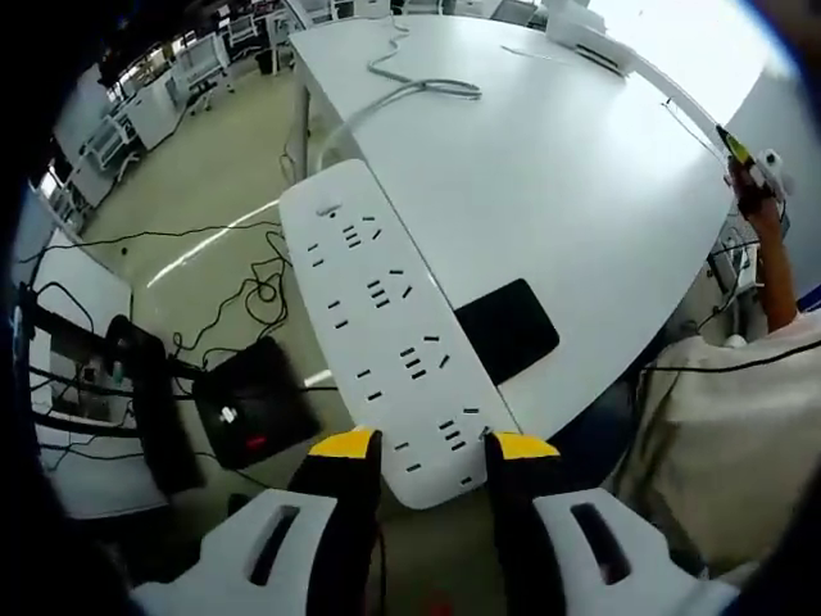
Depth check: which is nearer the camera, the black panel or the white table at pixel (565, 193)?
black panel

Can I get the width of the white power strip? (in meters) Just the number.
0.07

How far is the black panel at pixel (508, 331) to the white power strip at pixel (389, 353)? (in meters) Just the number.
0.07

